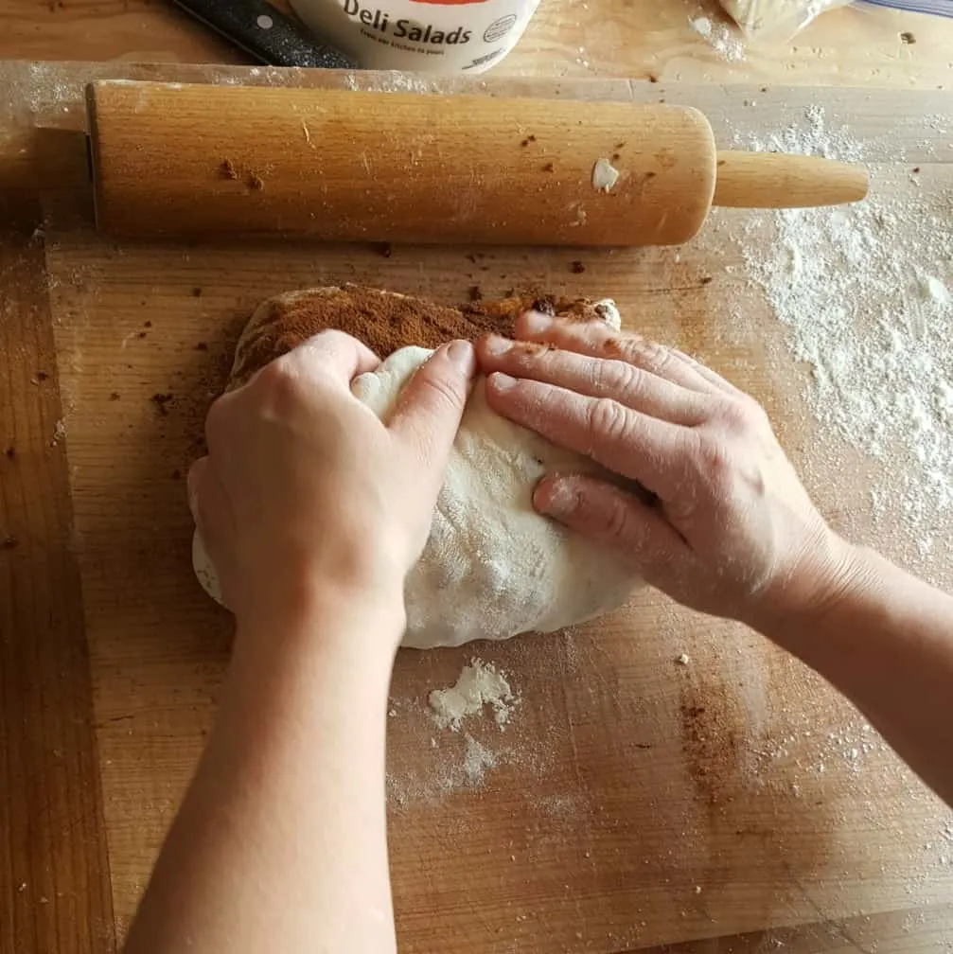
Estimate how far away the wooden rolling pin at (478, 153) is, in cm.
49.1
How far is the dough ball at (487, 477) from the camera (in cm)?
43.9
